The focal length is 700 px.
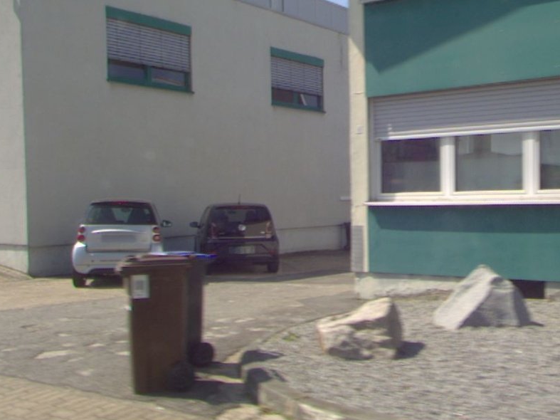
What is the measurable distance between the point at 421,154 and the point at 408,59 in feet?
4.38

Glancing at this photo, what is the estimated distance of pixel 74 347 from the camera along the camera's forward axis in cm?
716

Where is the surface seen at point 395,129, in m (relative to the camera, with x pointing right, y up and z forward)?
(1.59, 1.06, 9.50)

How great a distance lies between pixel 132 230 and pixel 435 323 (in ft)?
25.4

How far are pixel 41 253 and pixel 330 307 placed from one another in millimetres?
8223

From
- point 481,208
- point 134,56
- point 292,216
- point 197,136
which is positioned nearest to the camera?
point 481,208

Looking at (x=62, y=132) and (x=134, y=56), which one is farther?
(x=134, y=56)

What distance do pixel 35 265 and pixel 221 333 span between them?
8.84m

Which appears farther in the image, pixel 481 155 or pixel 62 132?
pixel 62 132

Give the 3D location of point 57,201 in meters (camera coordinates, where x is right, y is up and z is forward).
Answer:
(-4.58, 0.18, 15.79)

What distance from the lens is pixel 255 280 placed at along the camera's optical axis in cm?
1388

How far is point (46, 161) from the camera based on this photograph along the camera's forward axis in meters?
15.6

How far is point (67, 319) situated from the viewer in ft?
30.0

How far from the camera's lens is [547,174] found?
814 cm

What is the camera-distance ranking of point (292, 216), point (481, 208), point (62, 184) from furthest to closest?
1. point (292, 216)
2. point (62, 184)
3. point (481, 208)

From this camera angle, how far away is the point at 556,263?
7.86 m

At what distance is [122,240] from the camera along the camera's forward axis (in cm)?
1330

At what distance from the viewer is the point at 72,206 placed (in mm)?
16071

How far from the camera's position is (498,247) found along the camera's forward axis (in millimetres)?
8363

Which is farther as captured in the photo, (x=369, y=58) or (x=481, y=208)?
(x=369, y=58)

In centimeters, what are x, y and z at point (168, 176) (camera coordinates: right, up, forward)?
(-264, 78, 1794)

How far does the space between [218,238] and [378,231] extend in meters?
6.10

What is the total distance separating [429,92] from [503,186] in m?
1.56
